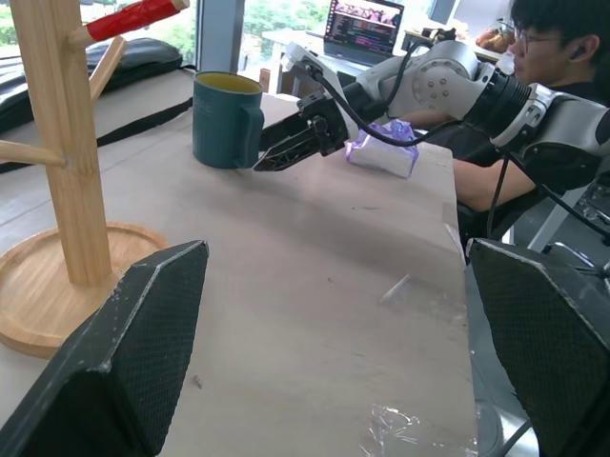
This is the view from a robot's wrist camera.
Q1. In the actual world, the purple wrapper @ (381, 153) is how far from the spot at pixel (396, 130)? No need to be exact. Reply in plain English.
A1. Straight-line distance, the purple wrapper @ (381, 153) to the spot at pixel (396, 130): 62 mm.

